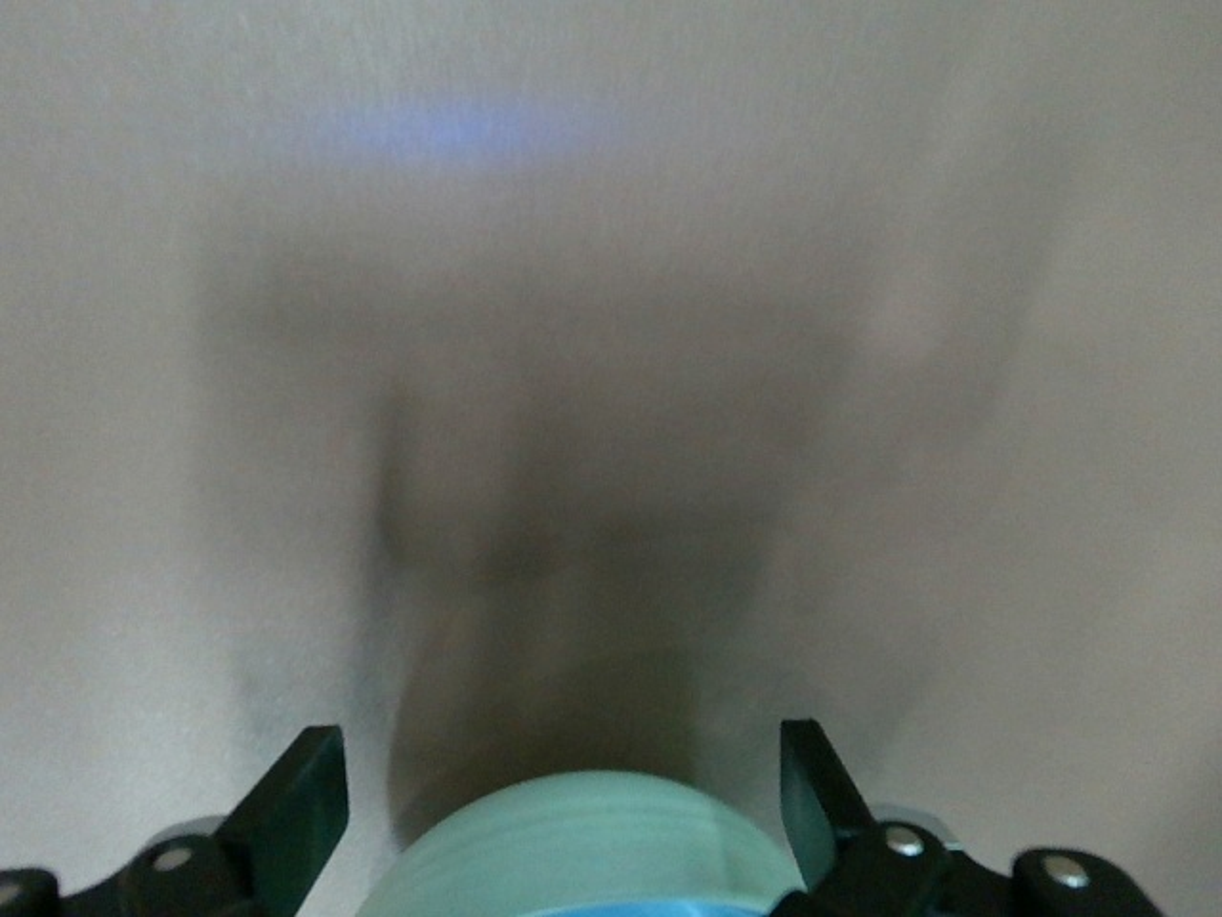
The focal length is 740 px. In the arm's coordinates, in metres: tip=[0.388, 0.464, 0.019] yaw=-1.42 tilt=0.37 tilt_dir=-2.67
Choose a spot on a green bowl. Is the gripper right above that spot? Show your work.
Green bowl: at (583, 831)
Going straight down, the gripper lands at: (566, 730)
Offset right in the image ≈ 0.001 m
Offset up in the image ≈ -0.004 m
Image right, in the arm's axes = (cos(yaw), sin(yaw)) = (cos(-1.42), sin(-1.42)) = (0.150, -0.989)
Image up, in the arm's axes = (-sin(yaw), cos(yaw)) = (0.989, 0.150)
Move = offset right × image right + offset up × image up = 0.001 × (0.150, -0.989) + (-0.004) × (0.989, 0.150) = (-0.004, -0.002) m
New position = tip + move = (0.388, 0.464) + (-0.004, -0.002) = (0.384, 0.462) m
Distance to move = √((-0.004)² + (-0.002)²) = 0.004 m
Lined up (within 0.02 m)? 0.004 < 0.02, so yes
